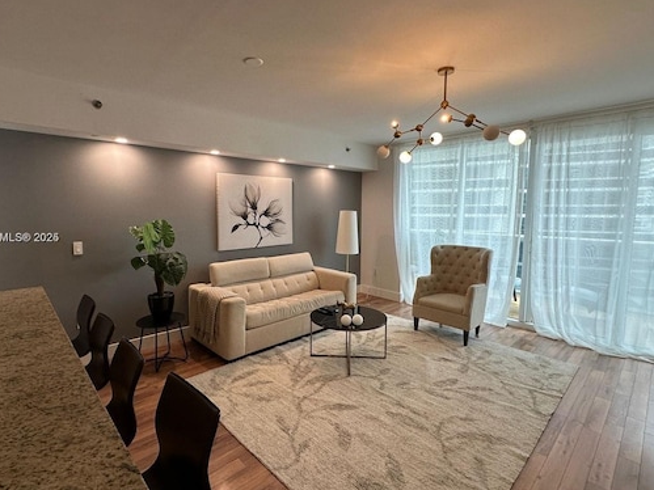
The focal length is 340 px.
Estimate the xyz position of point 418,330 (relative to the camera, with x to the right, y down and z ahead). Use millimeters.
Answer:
(1109, 1047, 4256)

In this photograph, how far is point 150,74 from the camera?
2530 millimetres

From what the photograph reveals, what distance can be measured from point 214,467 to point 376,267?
4.28 metres

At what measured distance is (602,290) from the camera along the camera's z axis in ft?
12.5

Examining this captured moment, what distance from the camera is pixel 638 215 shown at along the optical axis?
3.56 meters

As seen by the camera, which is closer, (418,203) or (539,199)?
(539,199)

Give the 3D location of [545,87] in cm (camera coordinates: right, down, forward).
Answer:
(185, -135, 297)

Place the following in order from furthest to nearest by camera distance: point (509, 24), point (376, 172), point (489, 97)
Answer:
1. point (376, 172)
2. point (489, 97)
3. point (509, 24)

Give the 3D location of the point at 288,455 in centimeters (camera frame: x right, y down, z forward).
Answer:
(-25, 132, 215)

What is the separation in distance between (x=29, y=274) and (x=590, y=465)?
14.3 feet

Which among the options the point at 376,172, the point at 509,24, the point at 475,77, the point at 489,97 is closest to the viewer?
the point at 509,24

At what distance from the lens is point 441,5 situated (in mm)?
1731

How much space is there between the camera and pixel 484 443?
2.32 metres

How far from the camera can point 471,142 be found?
4588mm

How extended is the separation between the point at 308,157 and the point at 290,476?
3.57m

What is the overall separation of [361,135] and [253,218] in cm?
193

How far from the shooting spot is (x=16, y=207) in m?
2.73

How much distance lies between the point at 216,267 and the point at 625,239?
4311 mm

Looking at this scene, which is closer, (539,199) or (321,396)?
(321,396)

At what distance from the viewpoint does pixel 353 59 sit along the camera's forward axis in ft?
7.65

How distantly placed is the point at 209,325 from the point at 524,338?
11.7ft

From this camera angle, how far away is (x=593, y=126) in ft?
12.3

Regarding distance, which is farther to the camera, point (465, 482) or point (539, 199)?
point (539, 199)
